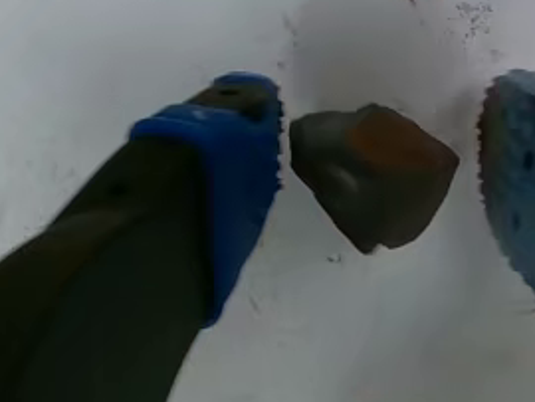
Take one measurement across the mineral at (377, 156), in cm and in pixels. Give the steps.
Physical size ≈ 2.0 cm
Edge pixels: (326, 208), (413, 121)
Apparent size = √((413 - 326)² + (208 - 121)²) = 123 px
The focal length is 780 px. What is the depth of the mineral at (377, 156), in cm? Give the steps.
Distance from the camera = focal length × physical size / apparent size = 780 × 2.0 / 123 = 12.7 cm
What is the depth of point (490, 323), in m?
0.141
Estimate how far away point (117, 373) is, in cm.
9.3
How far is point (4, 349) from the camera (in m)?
0.074
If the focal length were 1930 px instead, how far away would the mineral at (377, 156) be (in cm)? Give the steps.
Distance from the camera = focal length × physical size / apparent size = 1930 × 2.0 / 123 = 31.4 cm
